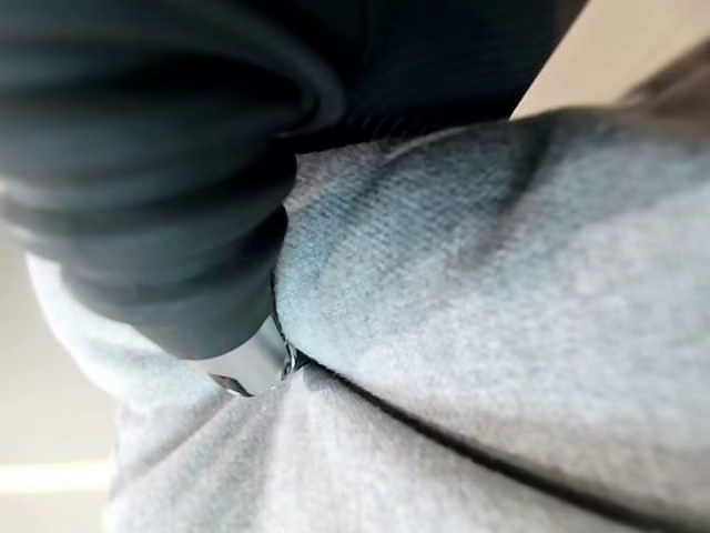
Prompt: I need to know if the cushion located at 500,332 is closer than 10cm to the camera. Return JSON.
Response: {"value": true}

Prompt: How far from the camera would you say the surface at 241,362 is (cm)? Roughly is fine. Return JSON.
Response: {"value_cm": 9}

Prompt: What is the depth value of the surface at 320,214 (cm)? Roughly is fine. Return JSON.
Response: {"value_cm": 7}

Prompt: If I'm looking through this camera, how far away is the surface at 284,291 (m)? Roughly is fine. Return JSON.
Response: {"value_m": 0.08}

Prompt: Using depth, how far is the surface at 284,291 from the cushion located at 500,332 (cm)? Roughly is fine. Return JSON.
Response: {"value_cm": 5}

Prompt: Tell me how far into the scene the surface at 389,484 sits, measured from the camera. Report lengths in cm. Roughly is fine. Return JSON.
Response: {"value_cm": 6}

